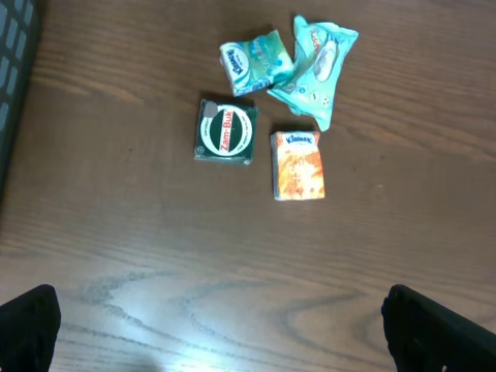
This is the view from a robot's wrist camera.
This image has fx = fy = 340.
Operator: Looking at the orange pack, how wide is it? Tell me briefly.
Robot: I'd say 53 mm.
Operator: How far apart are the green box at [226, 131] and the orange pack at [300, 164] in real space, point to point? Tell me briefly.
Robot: That's roughly 86 mm.
